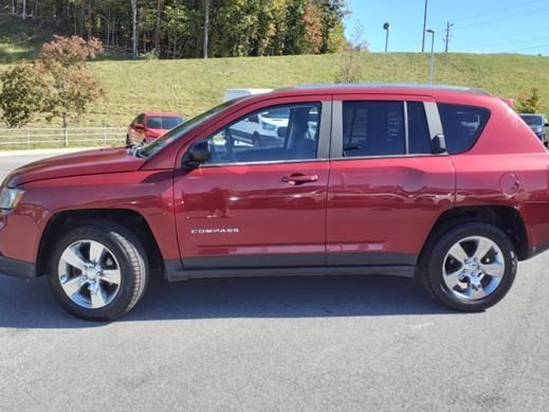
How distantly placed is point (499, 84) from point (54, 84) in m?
45.7

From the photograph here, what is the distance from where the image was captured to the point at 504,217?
14.9 feet

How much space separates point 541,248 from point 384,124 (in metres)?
1.62

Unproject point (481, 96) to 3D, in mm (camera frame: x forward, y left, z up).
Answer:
(4475, -1678, 883)

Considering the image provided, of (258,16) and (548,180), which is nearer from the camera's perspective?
(548,180)

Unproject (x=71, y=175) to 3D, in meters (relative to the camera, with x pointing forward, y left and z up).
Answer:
(4.11, 1.53, 0.23)

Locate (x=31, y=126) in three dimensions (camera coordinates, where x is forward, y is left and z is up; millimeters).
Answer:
(28044, 12570, 4099)

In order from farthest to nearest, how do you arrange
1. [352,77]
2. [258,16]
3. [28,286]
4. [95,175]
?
[258,16], [352,77], [28,286], [95,175]

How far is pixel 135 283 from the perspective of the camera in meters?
4.10

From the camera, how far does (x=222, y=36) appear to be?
74.1 metres

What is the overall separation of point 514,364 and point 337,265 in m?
1.39

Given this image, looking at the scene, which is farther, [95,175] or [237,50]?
[237,50]

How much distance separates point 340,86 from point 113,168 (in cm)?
190

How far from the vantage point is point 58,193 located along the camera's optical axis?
4.03 meters

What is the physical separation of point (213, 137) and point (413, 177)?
60.8 inches

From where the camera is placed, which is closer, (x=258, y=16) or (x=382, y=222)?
(x=382, y=222)

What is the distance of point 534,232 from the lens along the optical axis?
4.40 metres

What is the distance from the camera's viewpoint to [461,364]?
354 cm

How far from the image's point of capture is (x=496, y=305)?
4.64m

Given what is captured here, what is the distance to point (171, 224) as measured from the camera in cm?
406

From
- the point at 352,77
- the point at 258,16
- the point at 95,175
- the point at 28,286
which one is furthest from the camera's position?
the point at 258,16

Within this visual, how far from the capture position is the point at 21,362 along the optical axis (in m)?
3.53

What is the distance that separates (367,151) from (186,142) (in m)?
1.39
